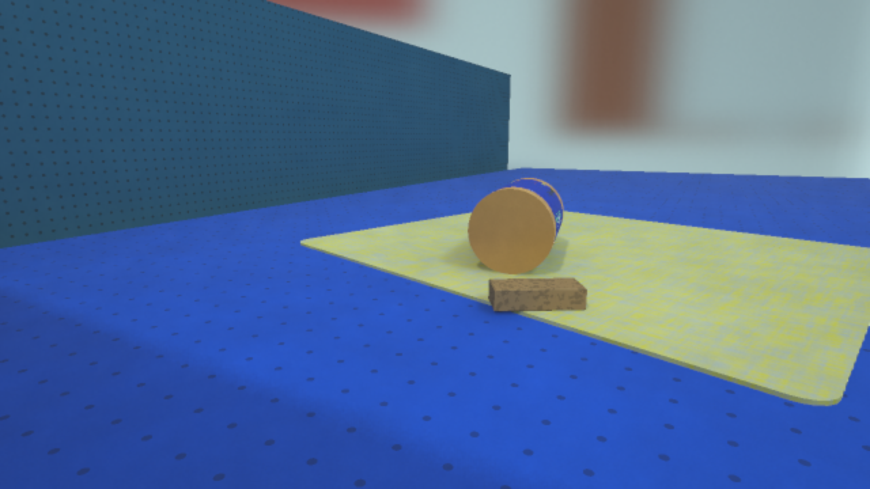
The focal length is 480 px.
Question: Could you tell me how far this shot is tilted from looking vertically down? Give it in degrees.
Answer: 77 deg

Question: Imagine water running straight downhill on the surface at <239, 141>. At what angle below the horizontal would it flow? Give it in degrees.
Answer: 90 deg

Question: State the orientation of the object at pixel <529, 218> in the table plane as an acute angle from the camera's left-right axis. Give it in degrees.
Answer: 72 deg

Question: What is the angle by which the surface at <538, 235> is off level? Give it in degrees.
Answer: 90 deg

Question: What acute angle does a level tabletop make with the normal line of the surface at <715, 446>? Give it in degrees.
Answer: 90 deg

